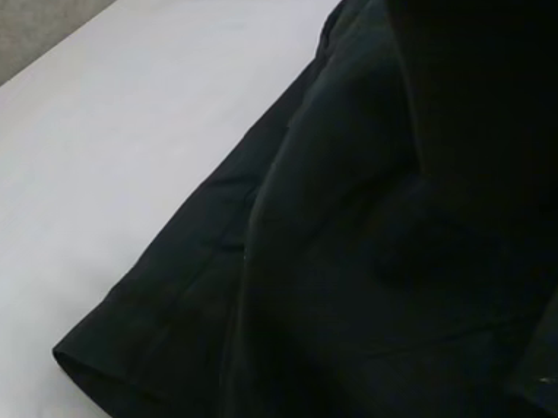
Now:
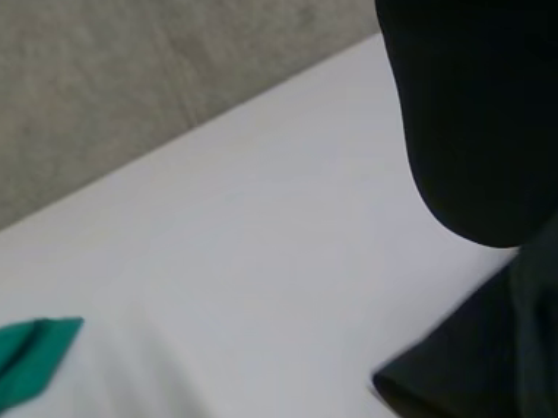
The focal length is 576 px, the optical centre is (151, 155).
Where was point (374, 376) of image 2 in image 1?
[55, 352]
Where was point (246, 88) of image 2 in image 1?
[1, 69]
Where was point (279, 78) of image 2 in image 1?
[34, 53]
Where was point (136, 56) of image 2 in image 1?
out of view
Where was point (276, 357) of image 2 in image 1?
[5, 350]
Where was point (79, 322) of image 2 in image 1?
out of view
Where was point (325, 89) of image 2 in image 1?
[72, 59]
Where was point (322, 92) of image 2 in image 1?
[70, 62]
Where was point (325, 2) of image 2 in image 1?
out of view
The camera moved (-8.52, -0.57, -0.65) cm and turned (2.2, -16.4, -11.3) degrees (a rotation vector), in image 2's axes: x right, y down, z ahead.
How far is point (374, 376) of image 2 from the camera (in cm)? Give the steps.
Match in image 1: (55, 352)
Lens distortion: small
With the camera's turn undone = (55, 352) rotated by (-2.2, 16.4, 11.3) degrees = (181, 367)
Parallax in x = 181 - 374 = -193 px
Pixels from centre = 181 - 151 = 30 px
Depth = (focal length * move right - pixels from centre * move ahead) / parallax = (576 * (-8.52) - 30 * (-0.65)) / (-193) = (-4907.52 - (-19.5)) / (-193) = -4888.02 / (-193) = 25.3 cm
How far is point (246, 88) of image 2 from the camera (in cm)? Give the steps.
Match in image 1: (1, 69)
Lens distortion: small
With the camera's turn undone = (1, 69) rotated by (-2.2, 16.4, 11.3) degrees = (185, 83)
Parallax in x = 185 - 246 = -61 px
Pixels from centre = 185 - 151 = 34 px
Depth = (focal length * move right - pixels from centre * move ahead) / parallax = (576 * (-8.52) - 34 * (-0.65)) / (-61) = (-4907.52 - (-22.1)) / (-61) = -4885.42 / (-61) = 80.1 cm
